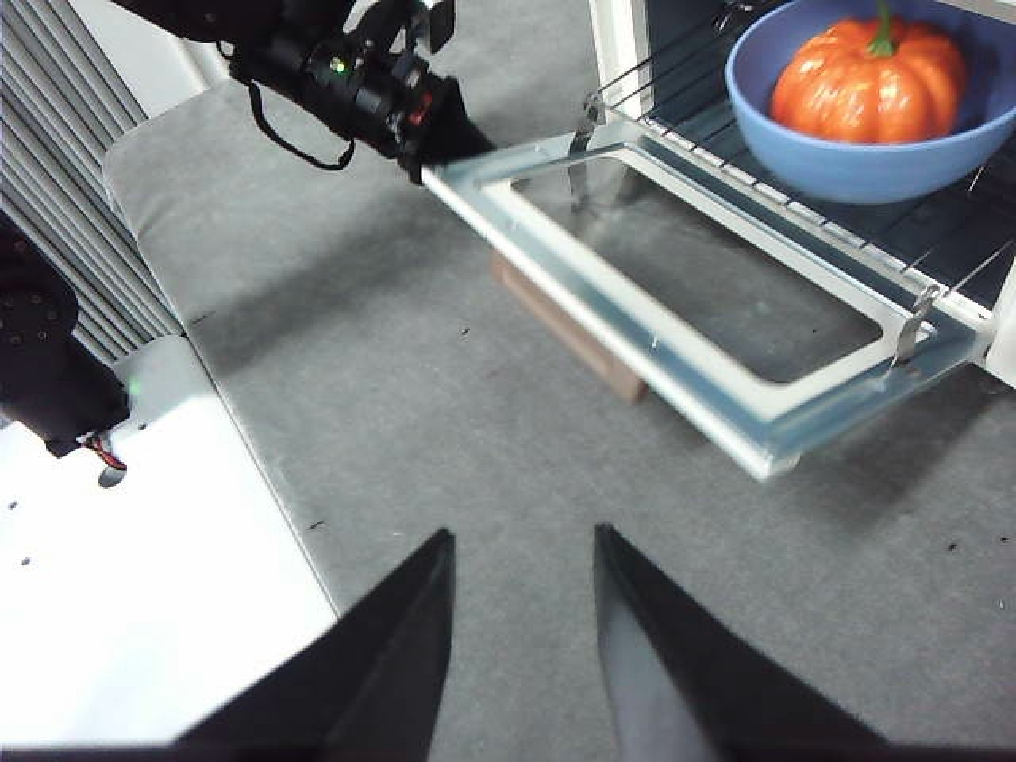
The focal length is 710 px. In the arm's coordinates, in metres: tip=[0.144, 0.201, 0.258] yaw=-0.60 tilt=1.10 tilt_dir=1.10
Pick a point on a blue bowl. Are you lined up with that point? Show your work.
Blue bowl: at (865, 151)
Going straight down, the gripper lands: below the picture
Gap right in the picture ≈ 0.124 m
Gap up in the picture ≈ 0.202 m
Picture right, in the arm's axes = (cos(yaw), sin(yaw)) = (cos(-0.60), sin(-0.60)) = (0.825, -0.565)
Picture up, in the arm's axes = (-sin(yaw), cos(yaw)) = (0.565, 0.825)
Move = gap right * picture right + gap up * picture up = 0.124 * (0.825, -0.565) + 0.202 * (0.565, 0.825) = (0.216, 0.097) m
Goal = tip + move = (0.144, 0.201) + (0.216, 0.097) = (0.360, 0.298) m
Length of the move = sqrt(0.216^2 + 0.097^2) = 0.237 m
Lined up (within 0.02 m)? 0.237 >= 0.02, so no
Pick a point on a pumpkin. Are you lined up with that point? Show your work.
Pumpkin: at (872, 83)
Going straight down, the gripper lands: below the picture
Gap right in the picture ≈ 0.140 m
Gap up in the picture ≈ 0.251 m
Picture right, in the arm's axes = (cos(yaw), sin(yaw)) = (cos(-0.60), sin(-0.60)) = (0.825, -0.565)
Picture up, in the arm's axes = (-sin(yaw), cos(yaw)) = (0.565, 0.825)
Move = gap right * picture right + gap up * picture up = 0.140 * (0.825, -0.565) + 0.251 * (0.565, 0.825) = (0.257, 0.128) m
Goal = tip + move = (0.144, 0.201) + (0.257, 0.128) = (0.401, 0.329) m
Length of the move = sqrt(0.257^2 + 0.128^2) = 0.287 m
Lined up (within 0.02 m)? 0.287 >= 0.02, so no
